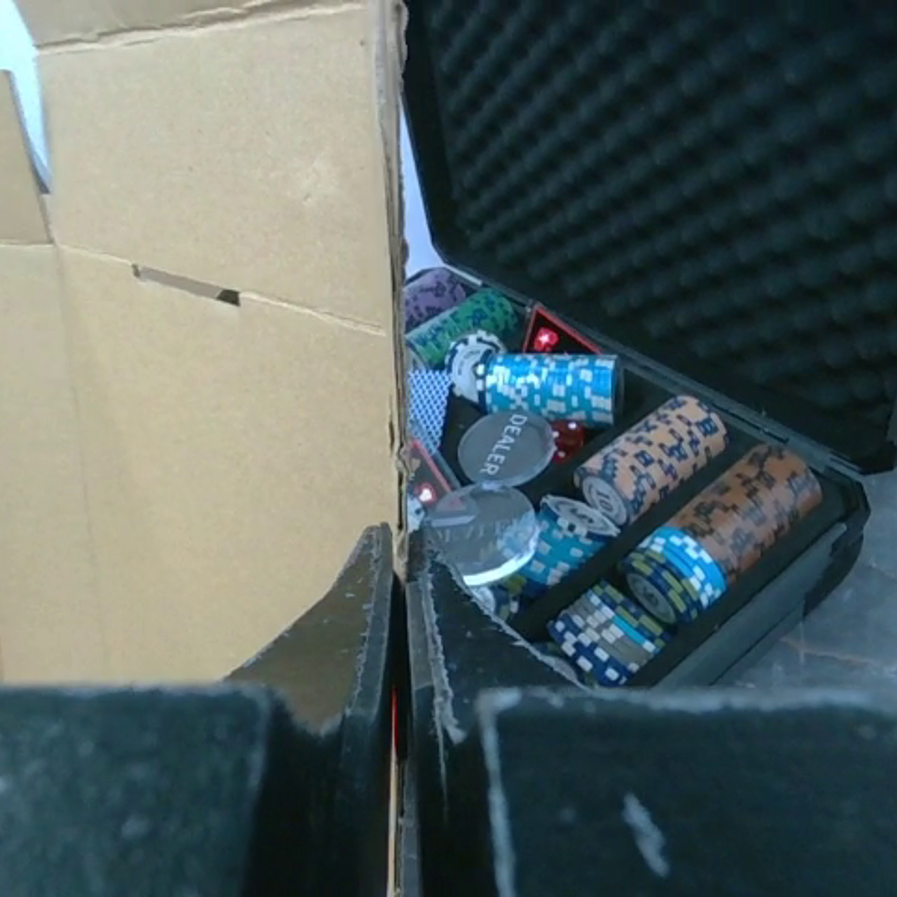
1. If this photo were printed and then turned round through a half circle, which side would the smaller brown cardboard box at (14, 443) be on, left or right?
right
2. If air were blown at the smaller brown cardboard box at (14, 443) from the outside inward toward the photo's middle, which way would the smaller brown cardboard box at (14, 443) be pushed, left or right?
right
